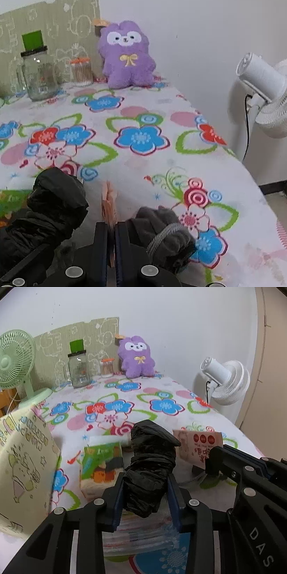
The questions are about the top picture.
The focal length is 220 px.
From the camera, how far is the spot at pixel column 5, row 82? 58.7cm
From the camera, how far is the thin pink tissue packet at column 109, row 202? 12.4cm
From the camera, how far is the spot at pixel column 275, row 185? 112.9cm
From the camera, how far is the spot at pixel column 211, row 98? 76.3cm
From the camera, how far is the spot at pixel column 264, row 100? 60.9cm
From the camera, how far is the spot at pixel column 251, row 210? 20.1cm
